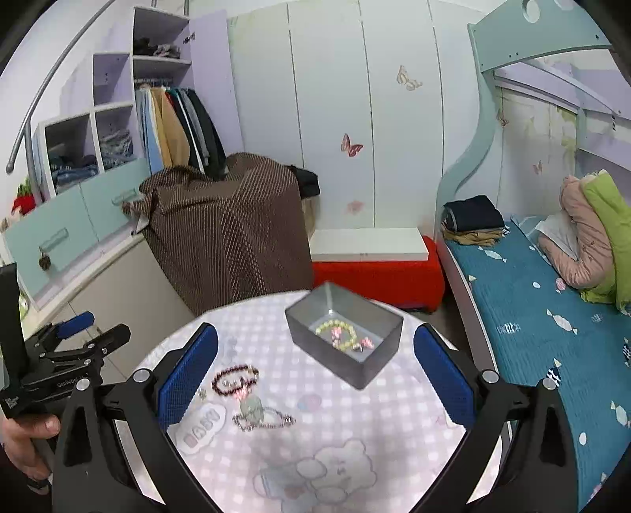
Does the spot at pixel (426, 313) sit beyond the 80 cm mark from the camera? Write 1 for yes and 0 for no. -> 1
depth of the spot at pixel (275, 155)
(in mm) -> 1324 mm
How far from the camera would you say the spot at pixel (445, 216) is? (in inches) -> 46 in
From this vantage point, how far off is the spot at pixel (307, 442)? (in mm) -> 227 mm
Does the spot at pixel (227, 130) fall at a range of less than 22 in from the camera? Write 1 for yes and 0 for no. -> 0
